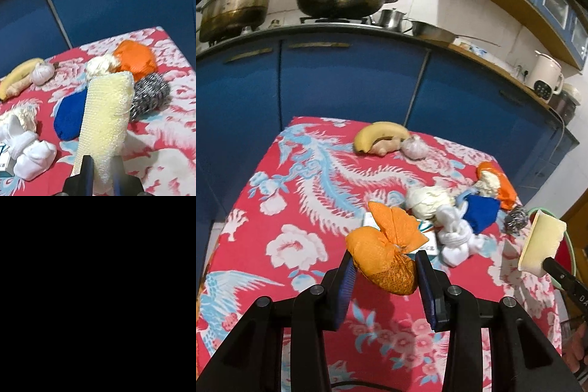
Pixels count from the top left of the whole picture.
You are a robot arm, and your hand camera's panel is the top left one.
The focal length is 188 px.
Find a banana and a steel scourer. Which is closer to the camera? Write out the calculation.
Banana: pixel (18, 77), depth ≈ 41.2 cm
Steel scourer: pixel (149, 95), depth ≈ 21.0 cm
Depths: 21.0 < 41.2
Closer to the camera: steel scourer
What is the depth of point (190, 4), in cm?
53.3
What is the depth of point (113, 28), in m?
0.56
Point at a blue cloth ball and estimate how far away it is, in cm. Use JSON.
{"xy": [70, 115], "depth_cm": 24.1}
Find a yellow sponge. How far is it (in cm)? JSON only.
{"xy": [106, 121], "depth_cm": 12.1}
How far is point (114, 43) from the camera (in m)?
0.41
